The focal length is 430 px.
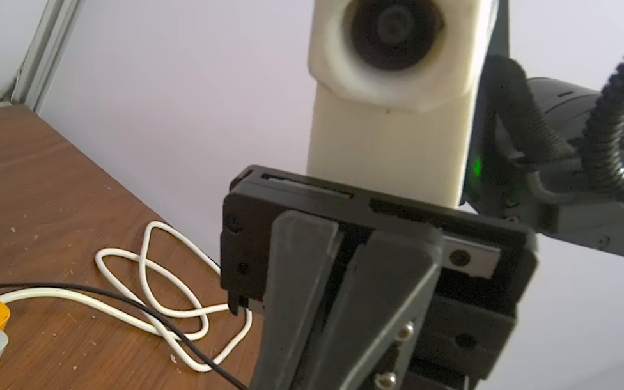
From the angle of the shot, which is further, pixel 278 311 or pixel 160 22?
pixel 160 22

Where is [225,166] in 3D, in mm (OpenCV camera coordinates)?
(-125, -35, 609)

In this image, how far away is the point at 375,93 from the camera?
12.4 centimetres

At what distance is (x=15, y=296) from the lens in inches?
12.54

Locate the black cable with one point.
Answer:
[110, 295]

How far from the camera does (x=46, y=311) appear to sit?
339 millimetres

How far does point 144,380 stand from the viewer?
36.1 cm

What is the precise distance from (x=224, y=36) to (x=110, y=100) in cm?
18.3

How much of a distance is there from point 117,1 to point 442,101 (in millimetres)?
568

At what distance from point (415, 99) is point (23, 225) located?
0.424 meters

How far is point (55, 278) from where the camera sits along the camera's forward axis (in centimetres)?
37.4

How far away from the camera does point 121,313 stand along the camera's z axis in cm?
39.1

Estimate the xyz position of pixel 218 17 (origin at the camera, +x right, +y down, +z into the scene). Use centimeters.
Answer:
(-12.2, -20.5, 56.6)

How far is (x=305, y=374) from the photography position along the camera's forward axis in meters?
0.103

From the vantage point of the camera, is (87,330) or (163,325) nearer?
(87,330)

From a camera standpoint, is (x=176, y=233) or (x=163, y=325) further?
(x=176, y=233)

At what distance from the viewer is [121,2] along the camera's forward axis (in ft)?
1.850

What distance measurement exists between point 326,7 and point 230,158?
1.668 ft
